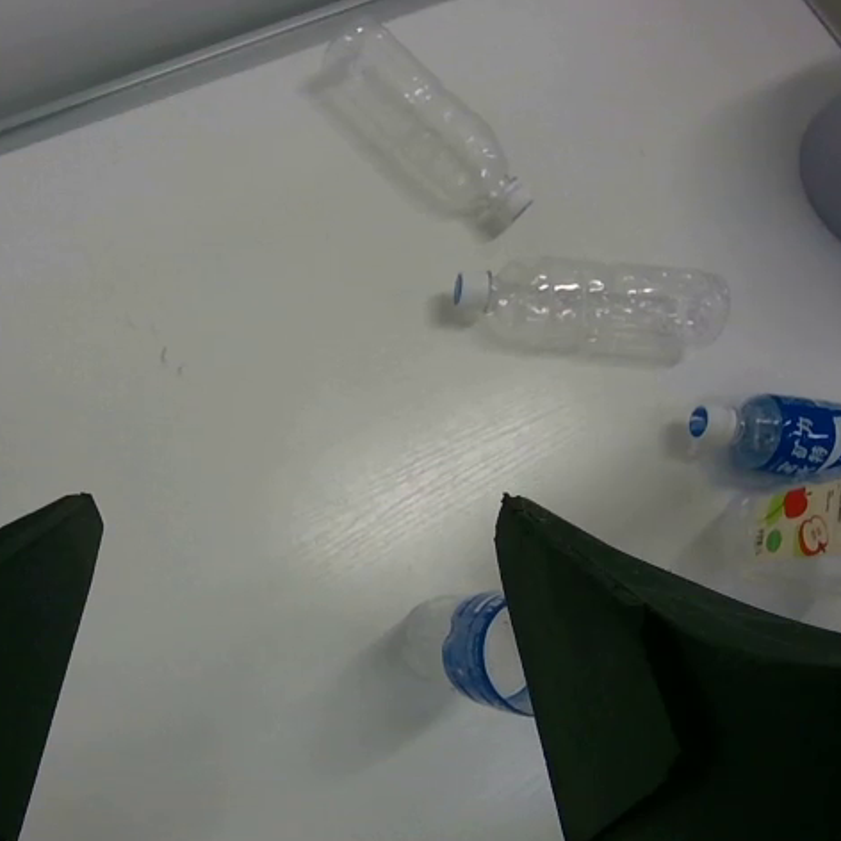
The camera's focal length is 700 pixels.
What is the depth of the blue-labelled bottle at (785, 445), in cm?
53.2
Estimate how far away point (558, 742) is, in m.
0.11
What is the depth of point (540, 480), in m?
0.54
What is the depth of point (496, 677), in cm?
33.9
